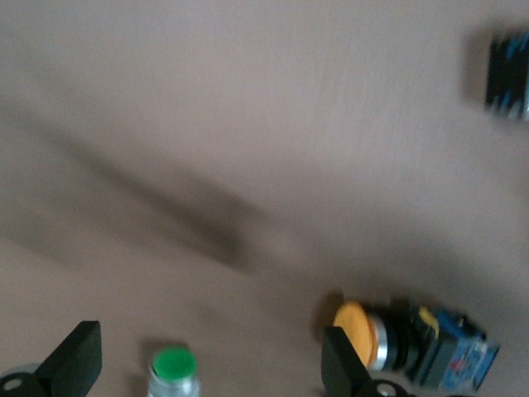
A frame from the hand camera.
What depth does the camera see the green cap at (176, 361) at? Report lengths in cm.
Looks like 21.3 centimeters.

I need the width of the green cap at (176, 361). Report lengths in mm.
I'd estimate 24 millimeters.

